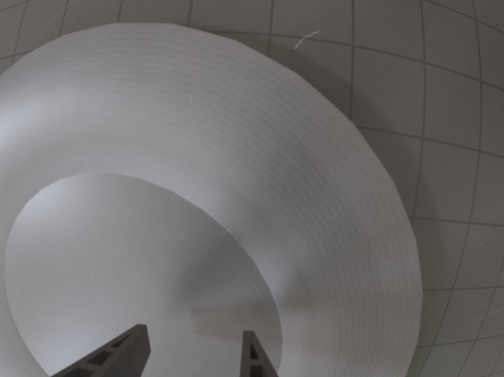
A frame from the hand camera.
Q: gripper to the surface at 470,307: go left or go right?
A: right
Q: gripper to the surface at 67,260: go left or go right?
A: left
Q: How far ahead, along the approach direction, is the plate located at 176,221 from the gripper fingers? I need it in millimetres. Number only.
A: 13
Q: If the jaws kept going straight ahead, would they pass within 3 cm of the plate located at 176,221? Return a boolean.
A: false
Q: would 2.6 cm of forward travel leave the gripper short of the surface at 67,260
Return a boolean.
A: false
